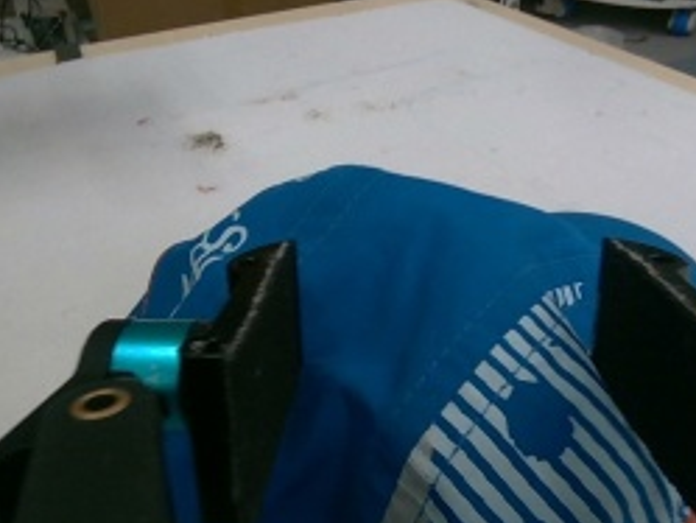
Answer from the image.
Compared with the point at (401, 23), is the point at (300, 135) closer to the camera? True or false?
true
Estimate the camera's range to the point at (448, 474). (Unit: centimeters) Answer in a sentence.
It's 10.7 centimeters away.
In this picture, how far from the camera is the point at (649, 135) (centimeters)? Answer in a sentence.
It's 38.8 centimeters away.
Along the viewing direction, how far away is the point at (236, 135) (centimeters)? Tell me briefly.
Maybe 38.5 centimeters.
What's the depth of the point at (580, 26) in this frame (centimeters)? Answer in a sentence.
The point at (580, 26) sits about 257.9 centimeters away.
